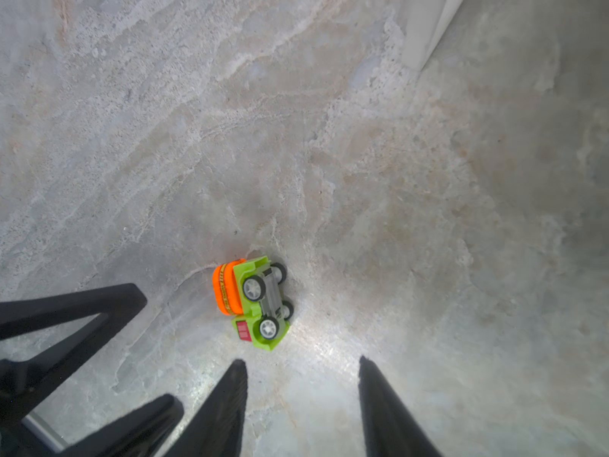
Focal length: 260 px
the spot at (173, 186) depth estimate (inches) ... 7.0
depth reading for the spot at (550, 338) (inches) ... 5.3
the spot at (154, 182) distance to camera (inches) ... 7.1
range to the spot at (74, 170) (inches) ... 7.8
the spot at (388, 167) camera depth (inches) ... 5.7
